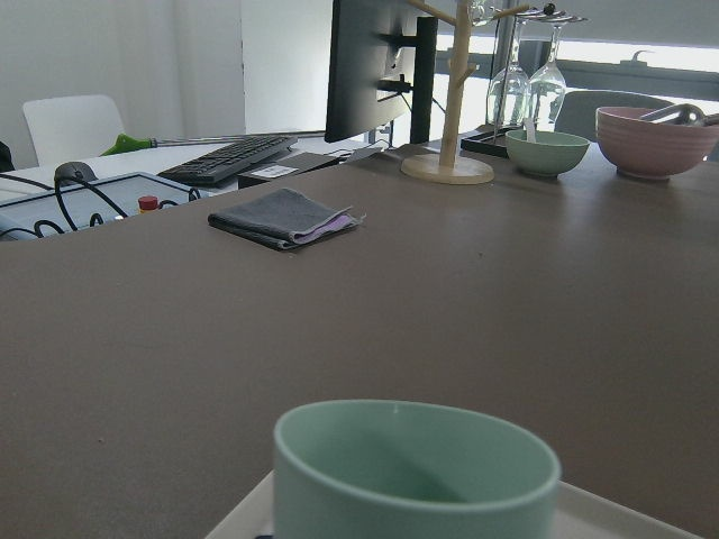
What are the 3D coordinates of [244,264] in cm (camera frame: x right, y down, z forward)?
(-10.8, -0.8, 48.8)

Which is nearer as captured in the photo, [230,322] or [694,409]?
[694,409]

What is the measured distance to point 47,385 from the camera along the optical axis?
12.41 inches

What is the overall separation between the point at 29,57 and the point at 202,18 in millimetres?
718

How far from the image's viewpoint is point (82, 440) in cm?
27.7

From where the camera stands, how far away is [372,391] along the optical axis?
326 millimetres

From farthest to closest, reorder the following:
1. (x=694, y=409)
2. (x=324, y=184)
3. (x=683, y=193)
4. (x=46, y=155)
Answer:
1. (x=46, y=155)
2. (x=683, y=193)
3. (x=324, y=184)
4. (x=694, y=409)

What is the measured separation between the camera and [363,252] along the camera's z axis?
531 mm

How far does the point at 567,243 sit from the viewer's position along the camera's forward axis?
22.81 inches

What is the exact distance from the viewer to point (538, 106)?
1079 millimetres

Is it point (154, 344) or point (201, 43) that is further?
point (201, 43)

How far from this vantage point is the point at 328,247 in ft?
1.76

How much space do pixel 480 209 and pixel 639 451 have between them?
43.0cm

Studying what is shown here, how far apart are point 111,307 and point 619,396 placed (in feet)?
1.21

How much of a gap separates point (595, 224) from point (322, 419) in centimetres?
57.4

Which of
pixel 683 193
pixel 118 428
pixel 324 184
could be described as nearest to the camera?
pixel 118 428

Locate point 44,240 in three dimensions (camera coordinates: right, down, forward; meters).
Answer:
(-0.311, -0.031, 0.513)

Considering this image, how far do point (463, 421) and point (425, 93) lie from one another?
0.95 metres

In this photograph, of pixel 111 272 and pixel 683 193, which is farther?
pixel 683 193

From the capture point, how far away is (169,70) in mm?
2357

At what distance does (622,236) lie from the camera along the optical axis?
2.005 feet

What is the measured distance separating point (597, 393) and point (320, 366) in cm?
18.0

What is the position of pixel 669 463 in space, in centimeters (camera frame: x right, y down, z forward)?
(16.8, 10.4, 28.3)
